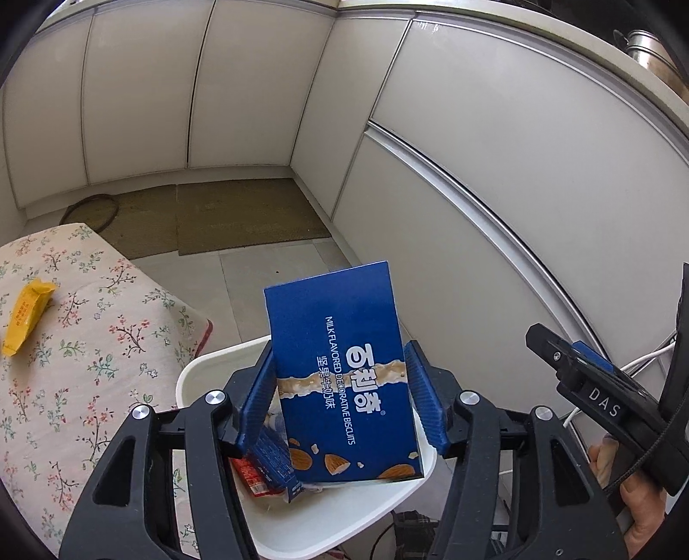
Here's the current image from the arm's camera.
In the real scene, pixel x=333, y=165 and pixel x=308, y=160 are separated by 17 cm, point to point.
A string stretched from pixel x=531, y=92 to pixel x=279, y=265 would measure 71 cm.
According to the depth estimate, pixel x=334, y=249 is 84 cm from the camera.
